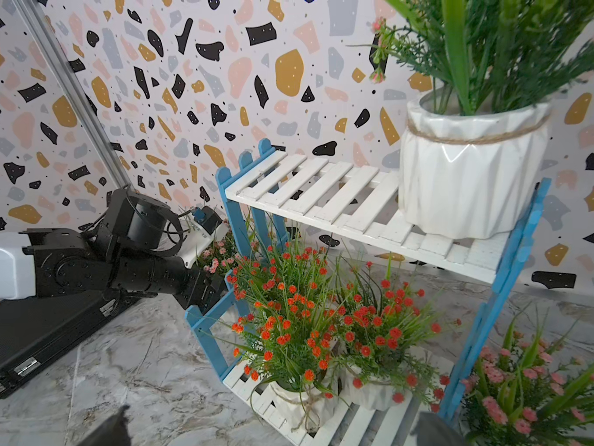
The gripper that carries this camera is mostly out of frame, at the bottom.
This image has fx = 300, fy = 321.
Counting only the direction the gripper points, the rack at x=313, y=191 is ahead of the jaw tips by 24.3 centimetres.
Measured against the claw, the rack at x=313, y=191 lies right.
